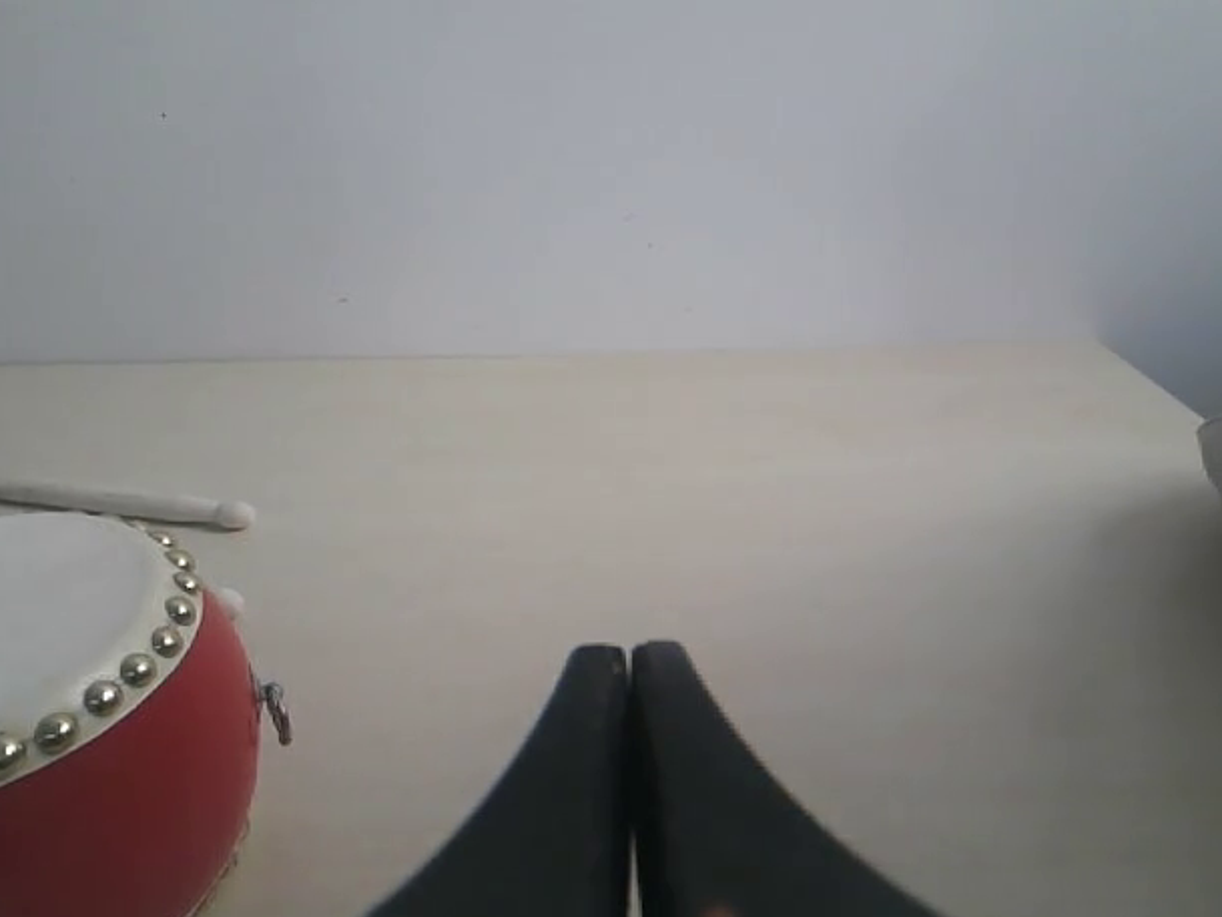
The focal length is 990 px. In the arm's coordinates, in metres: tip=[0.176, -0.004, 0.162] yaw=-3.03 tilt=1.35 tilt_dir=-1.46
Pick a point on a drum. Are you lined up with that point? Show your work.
Drum: at (97, 805)
Going straight down, the gripper lands: below the image
Gap right in the image ≈ -0.130 m
Gap up in the image ≈ 0.085 m
Image right, in the arm's axes = (cos(yaw), sin(yaw)) = (cos(-3.03), sin(-3.03)) = (-0.994, -0.111)
Image up, in the arm's axes = (-sin(yaw), cos(yaw)) = (0.111, -0.994)
Move = gap right · image right + gap up · image up = -0.130 · (-0.994, -0.111) + 0.085 · (0.111, -0.994) = (0.139, -0.070) m
Goal = tip + move = (0.176, -0.004) + (0.139, -0.070) = (0.315, -0.074) m
Length of the move = √(0.139² + (-0.070)²) = 0.156 m
Lined up (within 0.02 m)? 0.156 ≥ 0.02, so no
